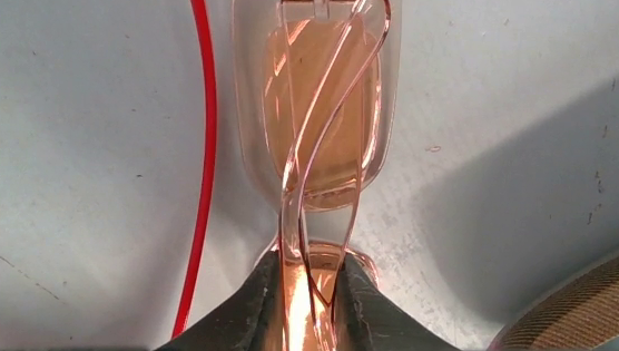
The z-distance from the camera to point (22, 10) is 0.12 m.
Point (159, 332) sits 0.17 m from the camera.
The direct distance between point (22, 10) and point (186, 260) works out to 0.08 m.
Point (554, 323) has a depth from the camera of 0.13 m.
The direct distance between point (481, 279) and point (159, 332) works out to 0.12 m.
